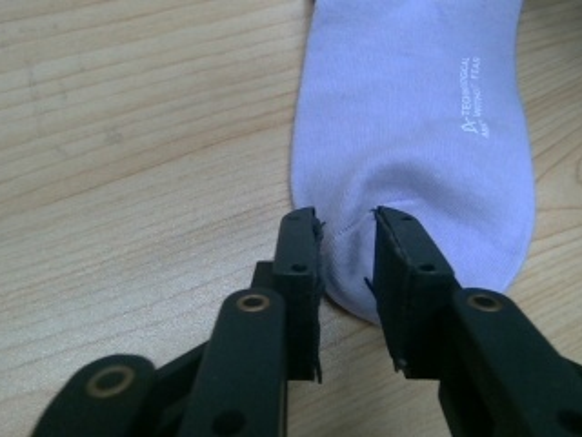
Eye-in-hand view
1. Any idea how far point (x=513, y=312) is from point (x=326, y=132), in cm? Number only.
7.4
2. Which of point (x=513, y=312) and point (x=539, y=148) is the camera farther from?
point (x=539, y=148)
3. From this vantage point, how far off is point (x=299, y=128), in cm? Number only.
12.8
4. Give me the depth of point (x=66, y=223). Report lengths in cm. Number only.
11.7
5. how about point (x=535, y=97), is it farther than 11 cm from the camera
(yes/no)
Yes.
